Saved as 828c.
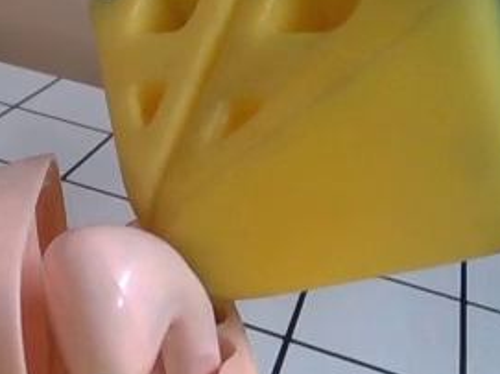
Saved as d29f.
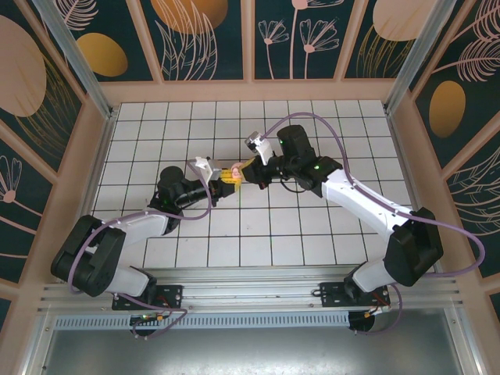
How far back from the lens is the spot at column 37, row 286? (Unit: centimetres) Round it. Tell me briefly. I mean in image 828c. Estimated at 7 cm.
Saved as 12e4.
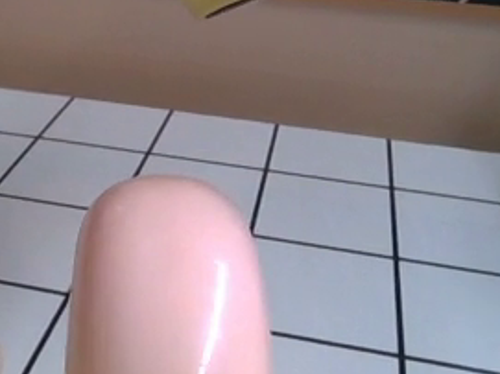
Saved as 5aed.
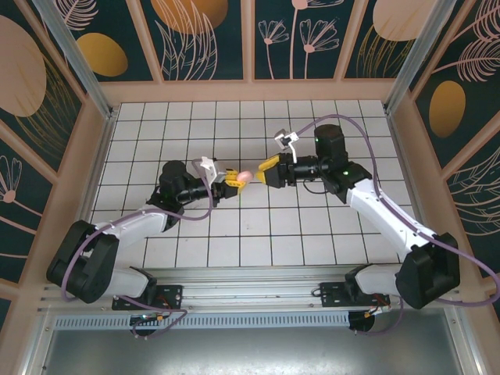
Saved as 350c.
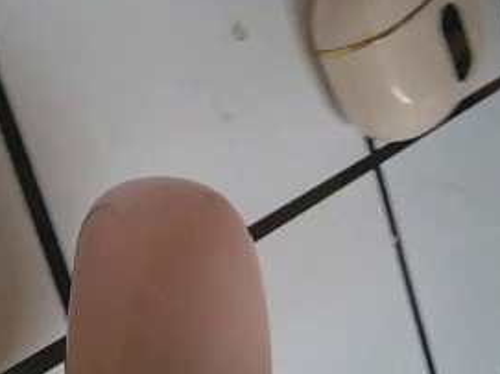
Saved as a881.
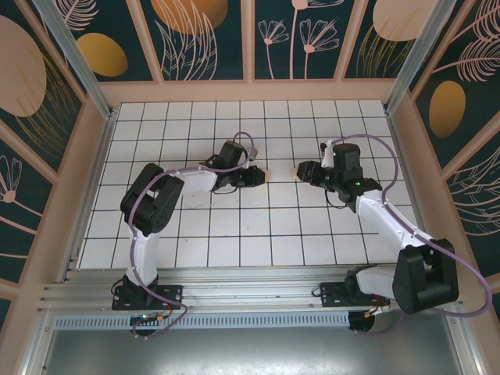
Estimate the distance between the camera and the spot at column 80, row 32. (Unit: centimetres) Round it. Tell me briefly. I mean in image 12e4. 74 cm or so.
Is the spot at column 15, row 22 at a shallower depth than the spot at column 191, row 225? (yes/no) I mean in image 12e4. no
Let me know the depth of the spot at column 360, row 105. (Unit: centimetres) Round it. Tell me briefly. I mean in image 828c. The spot at column 360, row 105 sits about 7 cm away.
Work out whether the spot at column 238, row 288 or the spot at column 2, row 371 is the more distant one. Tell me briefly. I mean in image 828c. The farther one is the spot at column 238, row 288.
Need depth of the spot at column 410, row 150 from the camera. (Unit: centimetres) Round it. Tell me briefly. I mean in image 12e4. Somewhere near 67 cm.
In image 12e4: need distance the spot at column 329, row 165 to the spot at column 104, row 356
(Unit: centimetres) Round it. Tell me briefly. Just about 57 cm.
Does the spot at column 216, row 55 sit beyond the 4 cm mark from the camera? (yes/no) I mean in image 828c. yes
